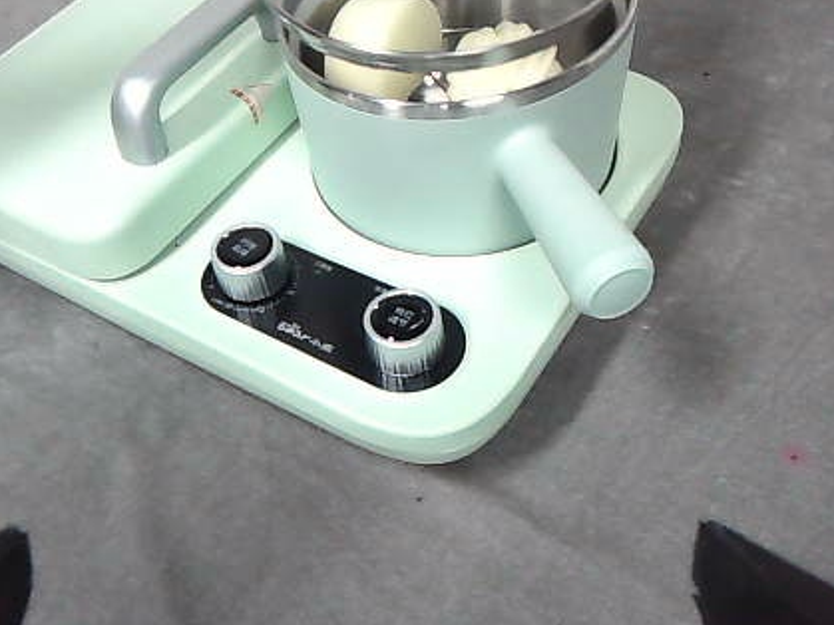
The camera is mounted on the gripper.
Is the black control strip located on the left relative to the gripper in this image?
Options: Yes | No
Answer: Yes
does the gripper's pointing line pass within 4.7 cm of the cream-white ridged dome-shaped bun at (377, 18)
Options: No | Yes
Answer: No
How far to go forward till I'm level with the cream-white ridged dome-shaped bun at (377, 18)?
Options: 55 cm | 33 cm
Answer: 33 cm
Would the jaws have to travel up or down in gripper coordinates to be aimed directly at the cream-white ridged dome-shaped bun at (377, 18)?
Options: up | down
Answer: up
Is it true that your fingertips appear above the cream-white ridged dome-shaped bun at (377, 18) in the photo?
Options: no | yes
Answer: no
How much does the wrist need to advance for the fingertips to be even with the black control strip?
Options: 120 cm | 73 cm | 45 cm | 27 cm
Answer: 27 cm
